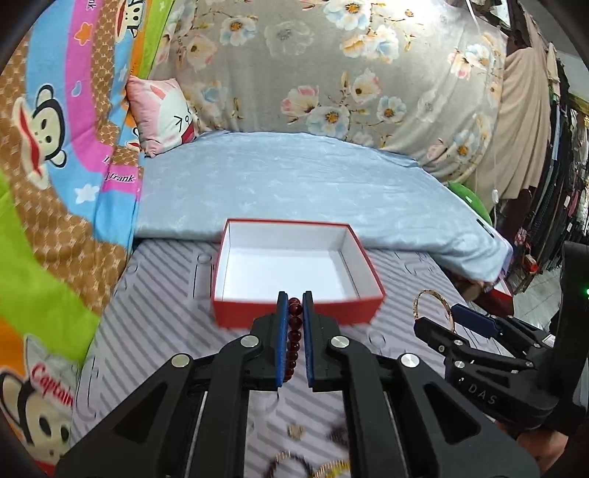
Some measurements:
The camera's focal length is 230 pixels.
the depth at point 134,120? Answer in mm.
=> 608 mm
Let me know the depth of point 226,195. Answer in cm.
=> 51.1 cm
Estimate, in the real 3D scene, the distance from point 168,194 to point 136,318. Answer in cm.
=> 32.4 cm
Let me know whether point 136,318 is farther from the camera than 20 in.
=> no
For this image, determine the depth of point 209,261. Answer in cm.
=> 37.9 cm
